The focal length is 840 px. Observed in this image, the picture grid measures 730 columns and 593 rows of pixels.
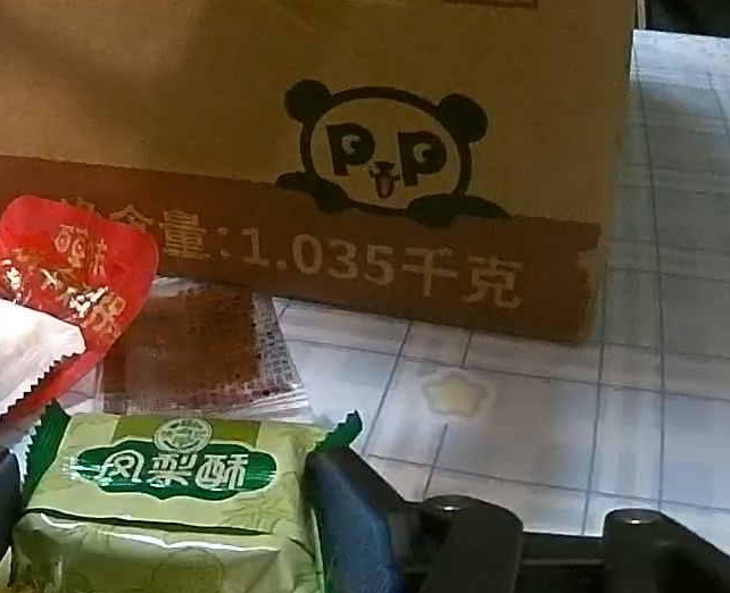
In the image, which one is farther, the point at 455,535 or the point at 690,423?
the point at 690,423

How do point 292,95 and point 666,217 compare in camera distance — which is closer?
point 292,95

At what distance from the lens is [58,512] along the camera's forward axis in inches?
5.19

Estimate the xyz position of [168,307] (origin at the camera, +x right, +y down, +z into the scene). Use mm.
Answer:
(-55, 3, 233)

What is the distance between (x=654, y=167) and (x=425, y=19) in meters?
0.15

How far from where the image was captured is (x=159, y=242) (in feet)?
0.78

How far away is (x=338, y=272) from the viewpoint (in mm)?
227

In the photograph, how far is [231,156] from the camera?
0.702ft

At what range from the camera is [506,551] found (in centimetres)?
8.8

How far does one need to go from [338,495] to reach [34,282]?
134 millimetres

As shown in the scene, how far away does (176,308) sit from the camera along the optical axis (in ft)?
0.76

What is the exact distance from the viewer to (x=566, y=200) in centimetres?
19.7

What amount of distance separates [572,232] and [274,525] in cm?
10.7

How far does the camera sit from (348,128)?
202 millimetres

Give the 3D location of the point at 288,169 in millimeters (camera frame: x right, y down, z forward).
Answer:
(-19, -32, 212)

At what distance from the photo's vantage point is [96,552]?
0.13m

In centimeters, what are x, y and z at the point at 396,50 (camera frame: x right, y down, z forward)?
(0.8, -5.5, 18.7)

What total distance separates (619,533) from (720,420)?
0.398 ft

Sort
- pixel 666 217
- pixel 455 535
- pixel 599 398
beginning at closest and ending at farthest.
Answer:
pixel 455 535 → pixel 599 398 → pixel 666 217

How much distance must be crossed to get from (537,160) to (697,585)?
4.97 inches

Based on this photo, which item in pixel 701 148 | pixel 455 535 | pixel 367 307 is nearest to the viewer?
pixel 455 535

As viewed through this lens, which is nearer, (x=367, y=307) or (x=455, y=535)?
(x=455, y=535)

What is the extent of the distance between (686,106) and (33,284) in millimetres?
275
